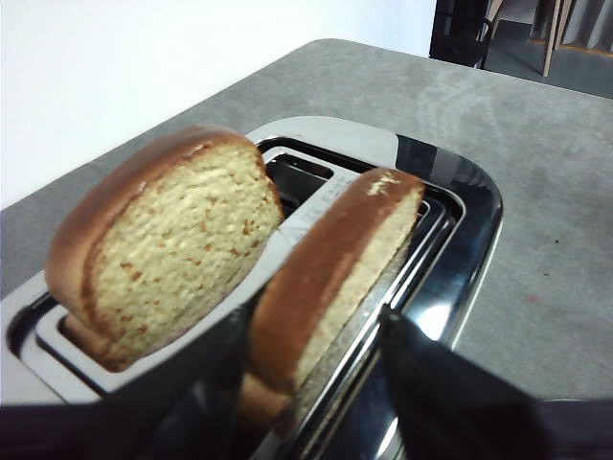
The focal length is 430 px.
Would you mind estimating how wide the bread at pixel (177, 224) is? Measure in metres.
around 0.065 m
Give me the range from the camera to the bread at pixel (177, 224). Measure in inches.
around 7.0 in
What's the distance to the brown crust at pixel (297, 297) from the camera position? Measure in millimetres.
around 125 mm
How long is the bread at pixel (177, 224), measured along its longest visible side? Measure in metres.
around 0.110 m
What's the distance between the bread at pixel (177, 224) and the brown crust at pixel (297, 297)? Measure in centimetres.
around 7.5 cm
